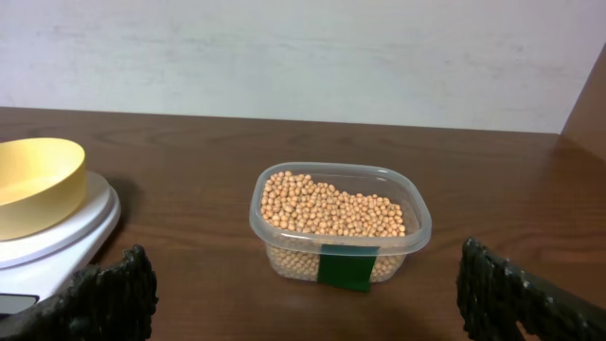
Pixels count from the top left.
From the viewpoint of this photo, the white scale seen at (43, 256) is 10.4 inches away.
With respect to the fingers, the pale yellow-green bowl seen at (43, 173) is located on the left.
From the hand's current position, the white scale seen at (43, 256) is to the left.
The z-distance from the camera to the pale yellow-green bowl seen at (43, 173) is 12.8 inches.
